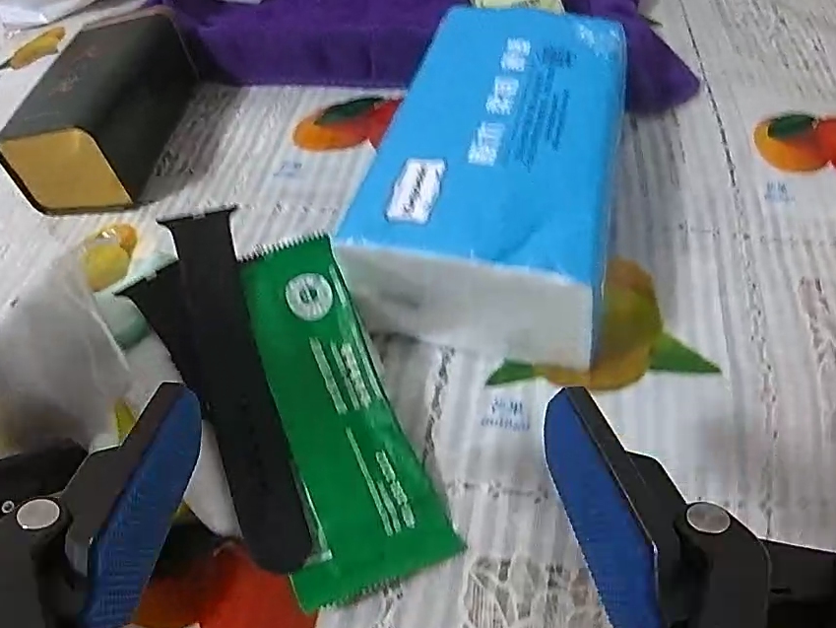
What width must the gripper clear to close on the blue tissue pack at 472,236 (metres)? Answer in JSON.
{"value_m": 0.085}
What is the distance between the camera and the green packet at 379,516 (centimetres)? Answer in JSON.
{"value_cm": 17.9}
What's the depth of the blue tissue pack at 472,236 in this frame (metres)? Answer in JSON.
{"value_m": 0.188}
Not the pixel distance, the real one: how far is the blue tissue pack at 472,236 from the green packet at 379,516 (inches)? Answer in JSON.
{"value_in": 3.7}
